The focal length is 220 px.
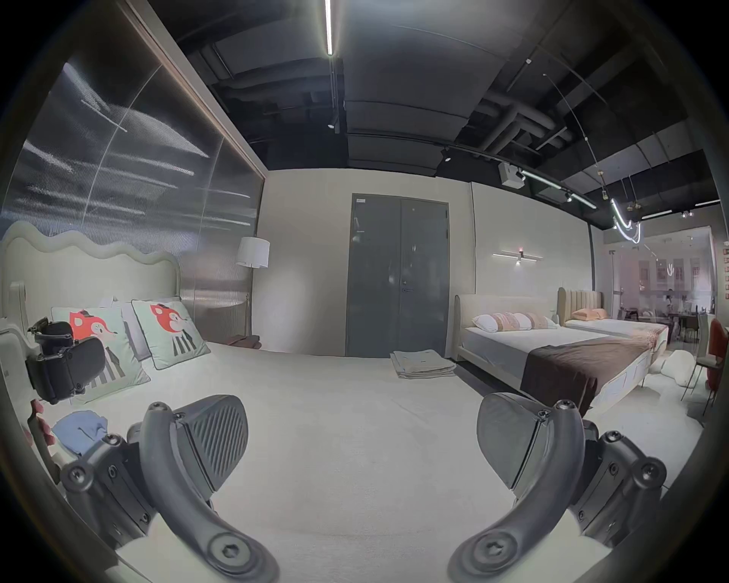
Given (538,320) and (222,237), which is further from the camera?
(538,320)

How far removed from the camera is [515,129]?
6.722 ft

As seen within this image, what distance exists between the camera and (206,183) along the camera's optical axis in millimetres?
1573

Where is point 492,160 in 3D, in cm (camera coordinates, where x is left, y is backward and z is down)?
(-232.9, -299.8, -241.2)

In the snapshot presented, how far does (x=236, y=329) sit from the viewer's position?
237.7 centimetres

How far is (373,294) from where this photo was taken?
2.900m

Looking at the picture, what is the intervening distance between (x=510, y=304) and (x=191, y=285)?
3918mm

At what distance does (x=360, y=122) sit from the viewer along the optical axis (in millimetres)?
1912

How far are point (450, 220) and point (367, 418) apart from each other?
304.0cm

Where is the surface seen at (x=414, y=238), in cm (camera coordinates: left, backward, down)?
(-69.8, -292.9, -76.2)

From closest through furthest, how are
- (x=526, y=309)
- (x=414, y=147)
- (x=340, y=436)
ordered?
(x=340, y=436) < (x=414, y=147) < (x=526, y=309)

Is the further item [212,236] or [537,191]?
[537,191]

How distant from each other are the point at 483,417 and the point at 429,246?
301.2 centimetres

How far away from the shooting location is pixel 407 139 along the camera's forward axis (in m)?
2.180

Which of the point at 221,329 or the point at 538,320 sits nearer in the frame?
the point at 221,329

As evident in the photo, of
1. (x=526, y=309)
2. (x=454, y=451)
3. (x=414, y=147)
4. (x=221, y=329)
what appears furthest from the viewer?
(x=526, y=309)

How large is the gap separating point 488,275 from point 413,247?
127.0 centimetres

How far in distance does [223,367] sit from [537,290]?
4303 millimetres

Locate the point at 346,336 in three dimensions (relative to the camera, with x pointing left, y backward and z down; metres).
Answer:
(0.250, -2.879, 0.601)

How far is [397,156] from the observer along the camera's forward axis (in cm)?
257.1

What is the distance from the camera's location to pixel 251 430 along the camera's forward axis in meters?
0.478

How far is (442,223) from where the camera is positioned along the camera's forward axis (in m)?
2.949

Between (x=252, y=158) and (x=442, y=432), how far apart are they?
332.0 cm
